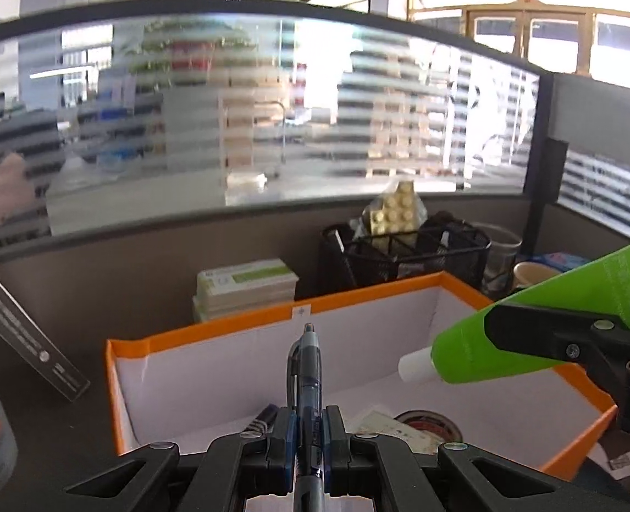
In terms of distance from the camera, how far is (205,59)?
0.342 m

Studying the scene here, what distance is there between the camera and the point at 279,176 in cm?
42.2

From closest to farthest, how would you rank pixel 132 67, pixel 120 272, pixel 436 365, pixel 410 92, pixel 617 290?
pixel 617 290 < pixel 436 365 < pixel 132 67 < pixel 120 272 < pixel 410 92

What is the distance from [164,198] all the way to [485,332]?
0.322m

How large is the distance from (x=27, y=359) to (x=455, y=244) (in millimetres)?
460

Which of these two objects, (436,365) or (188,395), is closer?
(436,365)

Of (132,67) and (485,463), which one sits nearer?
(485,463)

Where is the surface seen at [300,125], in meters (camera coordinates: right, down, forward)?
(-0.015, -0.135, 0.410)

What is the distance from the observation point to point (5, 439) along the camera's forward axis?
23.2 centimetres

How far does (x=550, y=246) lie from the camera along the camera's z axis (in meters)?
0.608

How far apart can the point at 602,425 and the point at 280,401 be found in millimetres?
247

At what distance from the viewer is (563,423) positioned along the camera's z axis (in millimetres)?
238

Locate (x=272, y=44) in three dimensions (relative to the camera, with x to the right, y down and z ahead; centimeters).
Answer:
(-4.0, -20.9, 36.3)

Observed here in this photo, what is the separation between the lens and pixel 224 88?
0.362 m

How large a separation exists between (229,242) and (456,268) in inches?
9.97

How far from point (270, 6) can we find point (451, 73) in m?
0.242

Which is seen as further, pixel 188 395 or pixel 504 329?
pixel 188 395

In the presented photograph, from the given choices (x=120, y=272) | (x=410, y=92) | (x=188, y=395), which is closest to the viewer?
(x=188, y=395)

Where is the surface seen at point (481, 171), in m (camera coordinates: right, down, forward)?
(0.237, -0.127, 0.549)

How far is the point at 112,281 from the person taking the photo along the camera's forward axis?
1.212 ft

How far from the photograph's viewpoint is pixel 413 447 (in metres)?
0.269

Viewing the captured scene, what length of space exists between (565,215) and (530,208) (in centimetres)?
6.3

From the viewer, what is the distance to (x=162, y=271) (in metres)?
0.391
